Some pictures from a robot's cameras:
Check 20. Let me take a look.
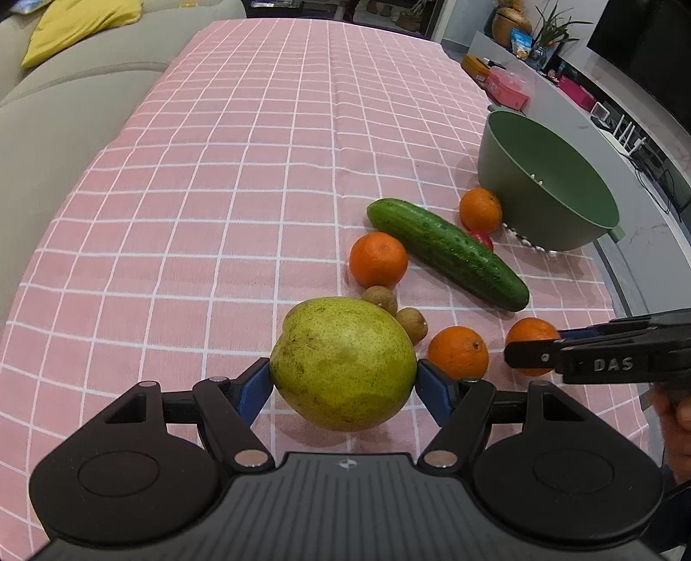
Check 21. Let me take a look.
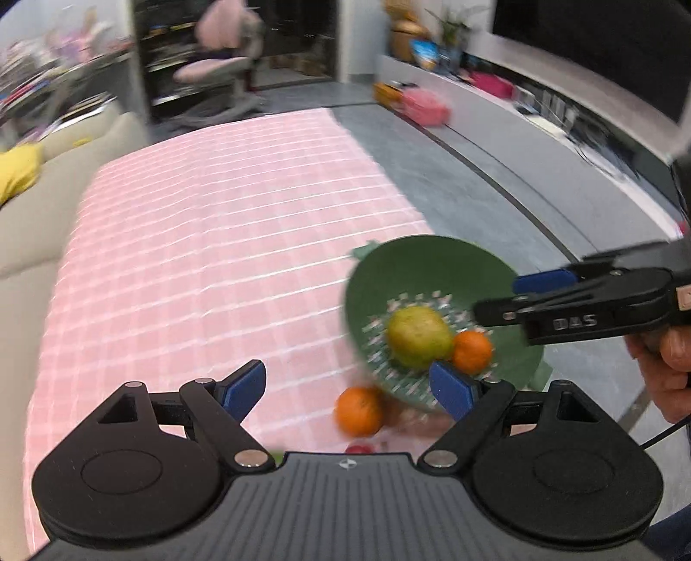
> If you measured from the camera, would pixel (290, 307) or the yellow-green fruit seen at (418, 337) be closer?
the yellow-green fruit seen at (418, 337)
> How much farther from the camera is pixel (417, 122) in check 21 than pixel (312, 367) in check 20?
167.8 centimetres
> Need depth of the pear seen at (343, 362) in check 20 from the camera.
about 11.9 centimetres
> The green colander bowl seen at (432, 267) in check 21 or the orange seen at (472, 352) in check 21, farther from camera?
the green colander bowl
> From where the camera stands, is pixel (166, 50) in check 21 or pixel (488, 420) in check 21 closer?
pixel (488, 420) in check 21
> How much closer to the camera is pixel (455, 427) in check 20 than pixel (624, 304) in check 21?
3.1 centimetres
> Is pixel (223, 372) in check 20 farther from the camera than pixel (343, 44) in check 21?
no
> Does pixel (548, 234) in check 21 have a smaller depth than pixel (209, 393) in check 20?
no
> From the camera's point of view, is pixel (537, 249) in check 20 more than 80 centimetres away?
no
